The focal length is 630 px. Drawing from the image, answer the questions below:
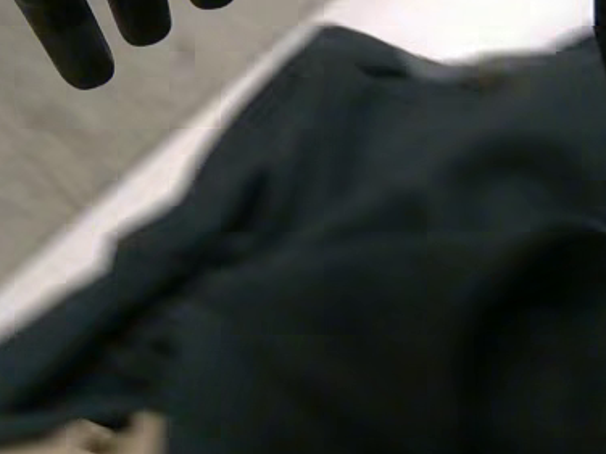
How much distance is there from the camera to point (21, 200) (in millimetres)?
674

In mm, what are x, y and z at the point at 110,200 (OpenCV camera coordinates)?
(-215, -30, 716)

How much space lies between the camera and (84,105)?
696mm

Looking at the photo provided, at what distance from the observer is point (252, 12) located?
0.801 meters

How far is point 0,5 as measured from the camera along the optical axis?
2.084 ft

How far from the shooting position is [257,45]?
0.810m

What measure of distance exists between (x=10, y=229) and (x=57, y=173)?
0.076 meters

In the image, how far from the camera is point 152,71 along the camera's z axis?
734mm

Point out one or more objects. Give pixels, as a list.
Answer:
- navy cloth (421, 351)

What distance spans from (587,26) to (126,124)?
0.492 meters

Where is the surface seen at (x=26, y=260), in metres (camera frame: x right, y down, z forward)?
(-0.295, 0.035, 0.686)

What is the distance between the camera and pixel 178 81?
75.4 centimetres

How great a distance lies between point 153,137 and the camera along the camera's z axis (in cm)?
74.6
